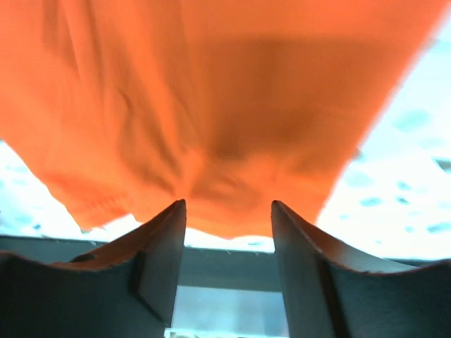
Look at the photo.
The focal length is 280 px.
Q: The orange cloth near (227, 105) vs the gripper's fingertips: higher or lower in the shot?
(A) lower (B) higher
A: (B)
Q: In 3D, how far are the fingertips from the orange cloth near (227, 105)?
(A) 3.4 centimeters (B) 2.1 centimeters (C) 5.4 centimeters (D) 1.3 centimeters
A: (C)
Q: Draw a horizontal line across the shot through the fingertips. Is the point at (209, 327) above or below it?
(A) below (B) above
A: (A)
